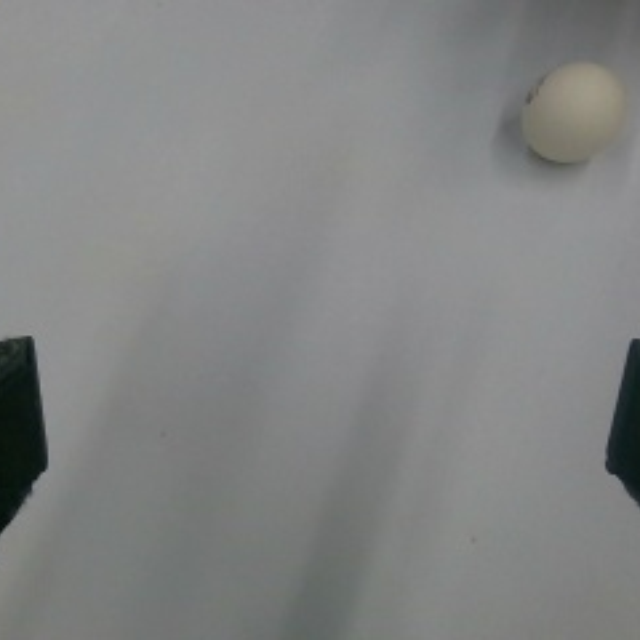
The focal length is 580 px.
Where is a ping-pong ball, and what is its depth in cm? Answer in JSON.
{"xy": [574, 102], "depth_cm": 22.9}
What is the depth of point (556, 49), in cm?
28.7
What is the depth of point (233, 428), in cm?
24.0
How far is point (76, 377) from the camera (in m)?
0.264
